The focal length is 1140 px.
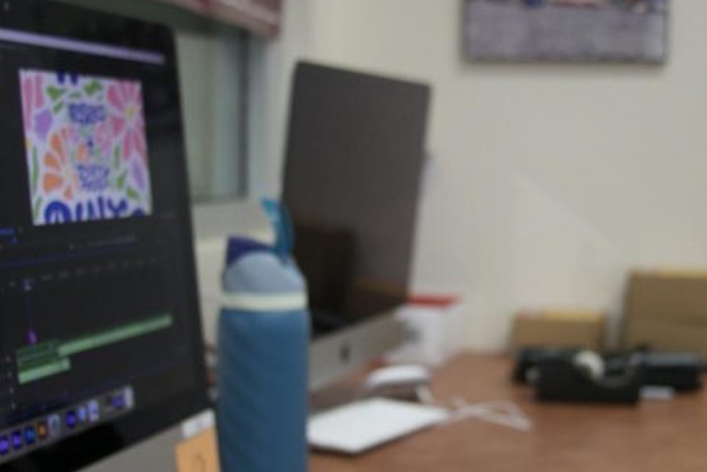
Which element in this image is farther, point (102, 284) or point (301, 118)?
point (301, 118)

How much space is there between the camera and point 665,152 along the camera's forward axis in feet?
7.03

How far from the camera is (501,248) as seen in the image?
226cm

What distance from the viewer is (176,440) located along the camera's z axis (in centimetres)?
103

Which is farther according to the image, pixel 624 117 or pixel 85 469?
pixel 624 117

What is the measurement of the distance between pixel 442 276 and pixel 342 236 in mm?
691

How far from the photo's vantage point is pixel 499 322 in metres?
2.27

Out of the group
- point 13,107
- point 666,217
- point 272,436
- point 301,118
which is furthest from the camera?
point 666,217

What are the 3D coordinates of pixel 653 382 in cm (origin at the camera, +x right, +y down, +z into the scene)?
(51, 25, 187)

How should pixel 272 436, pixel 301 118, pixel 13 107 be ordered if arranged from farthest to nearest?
pixel 301 118, pixel 272 436, pixel 13 107

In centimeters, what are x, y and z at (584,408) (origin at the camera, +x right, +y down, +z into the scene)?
(36, 27, 175)

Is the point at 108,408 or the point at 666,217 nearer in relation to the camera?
the point at 108,408

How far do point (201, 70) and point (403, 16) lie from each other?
429 millimetres

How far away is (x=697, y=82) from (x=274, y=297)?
4.19 ft

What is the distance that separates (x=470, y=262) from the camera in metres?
2.28

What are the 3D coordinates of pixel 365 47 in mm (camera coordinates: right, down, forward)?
(28, -381, 2313)

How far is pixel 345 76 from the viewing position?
1614 mm

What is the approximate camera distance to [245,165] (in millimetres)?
2257

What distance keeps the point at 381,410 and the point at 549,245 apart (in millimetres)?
683

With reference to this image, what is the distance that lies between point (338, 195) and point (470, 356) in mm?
718

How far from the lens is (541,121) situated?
2.21 meters

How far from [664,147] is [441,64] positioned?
1.54 ft

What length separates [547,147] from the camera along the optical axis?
221 cm
